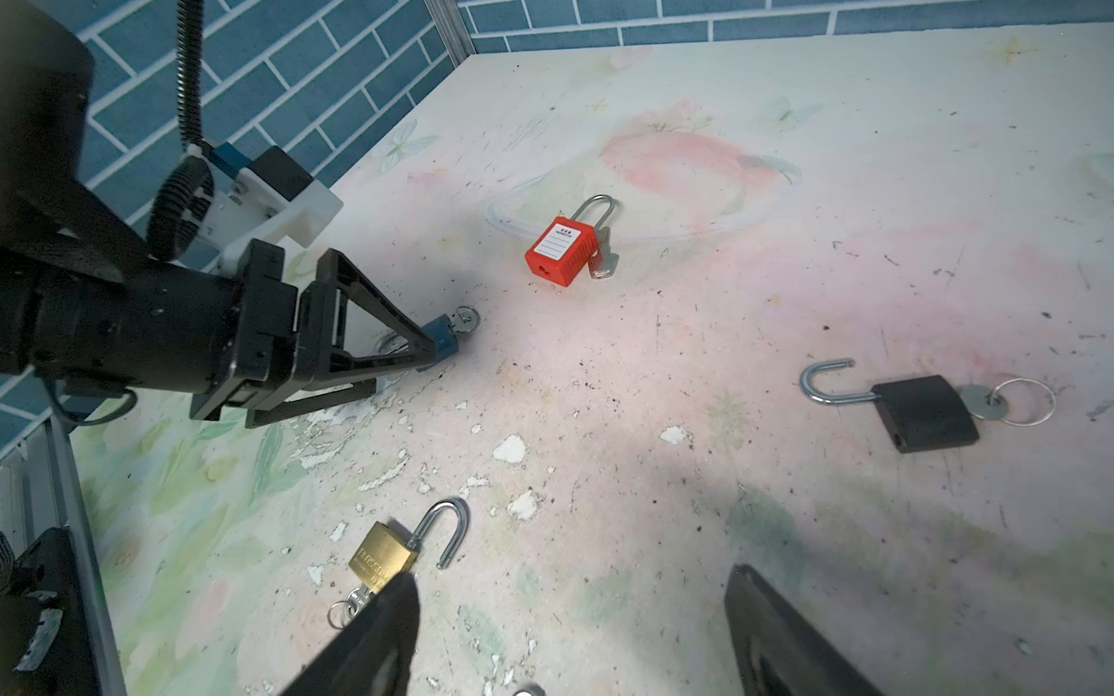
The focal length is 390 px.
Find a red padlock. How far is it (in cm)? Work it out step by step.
Pixel: (563, 250)
Endpoints: (555, 219), (593, 255)
Apparent size = sqrt((593 - 555)**2 + (255 - 219)**2) = 52 px
Physical size ~ 4.3 cm
Depth = focal length * physical size / apparent size = 390 * 4.3 / 52 = 32.2 cm
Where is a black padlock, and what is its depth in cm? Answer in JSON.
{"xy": [926, 416], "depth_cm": 17.9}
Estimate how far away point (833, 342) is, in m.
0.221
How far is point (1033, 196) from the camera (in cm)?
22.9
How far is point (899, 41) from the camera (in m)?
0.333
